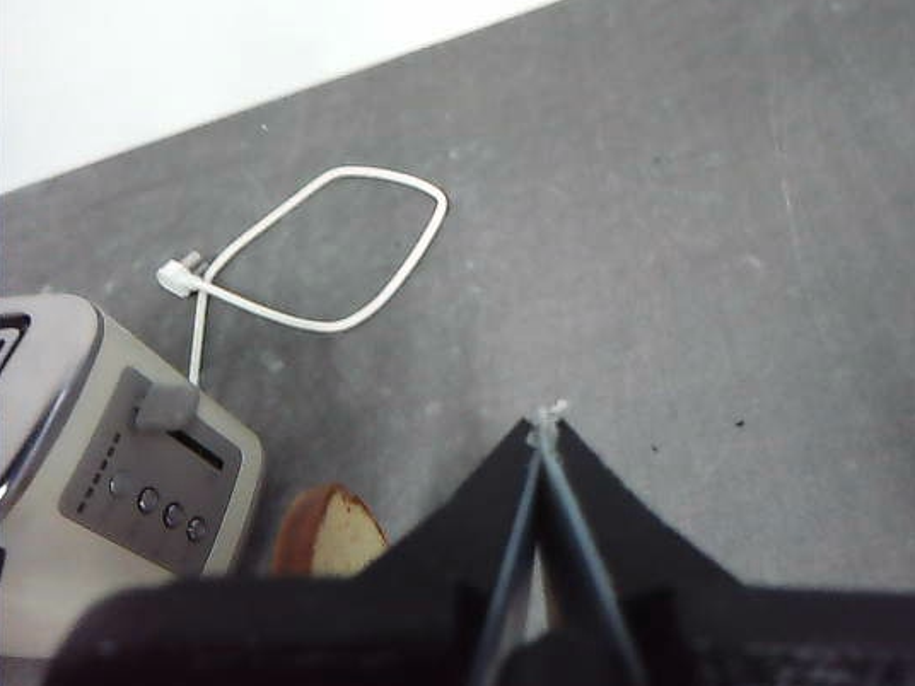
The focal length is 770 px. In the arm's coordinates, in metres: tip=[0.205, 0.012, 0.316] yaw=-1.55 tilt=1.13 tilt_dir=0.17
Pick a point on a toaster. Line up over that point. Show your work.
Toaster: pixel (79, 441)
Where the gripper would land: below the image
Error right in the image ≈ -0.284 m
Error up in the image ≈ 0.123 m
Image right, in the arm's axes = (cos(yaw), sin(yaw)) = (cos(-1.55), sin(-1.55)) = (0.021, -1.000)
Image up, in the arm's axes = (-sin(yaw), cos(yaw)) = (1.000, 0.021)
Move = error right × image right + error up × image up = -0.284 × (0.021, -1.000) + 0.123 × (1.000, 0.021) = (0.117, 0.287) m
Goal = tip + move = (0.205, 0.012) + (0.117, 0.287) = (0.322, 0.299) m
Distance to move = √(0.117² + 0.287²) = 0.310 m
Lined up before moving (within 0.02 m)? 0.310 ≥ 0.02, so no
